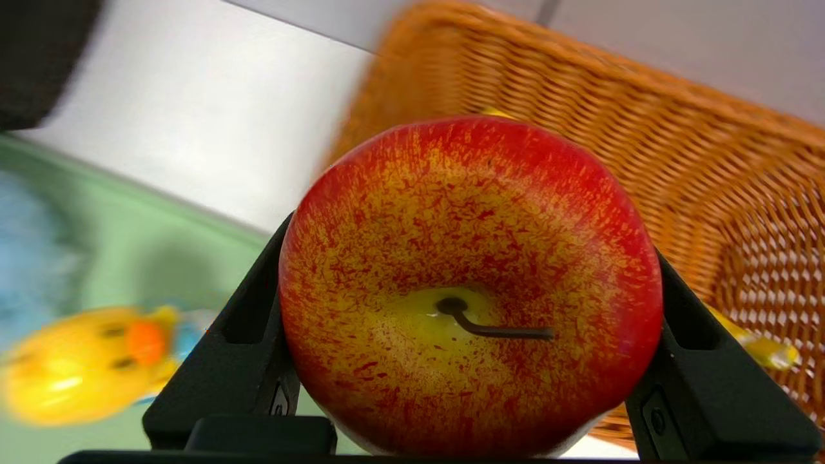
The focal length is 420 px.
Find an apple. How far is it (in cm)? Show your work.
Position in the image: (471, 279)
Edges: (278, 286), (661, 286)
Size in the image = 661 - 278 = 383 px
Physical size ≈ 6.6 cm
Depth = focal length × physical size / size in the image = 420 × 6.6 / 383 = 7.2 cm
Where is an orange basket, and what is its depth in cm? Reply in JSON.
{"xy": [714, 162], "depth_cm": 25.3}
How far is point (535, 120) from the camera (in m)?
0.27
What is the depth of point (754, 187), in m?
0.26
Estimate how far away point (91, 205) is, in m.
0.29
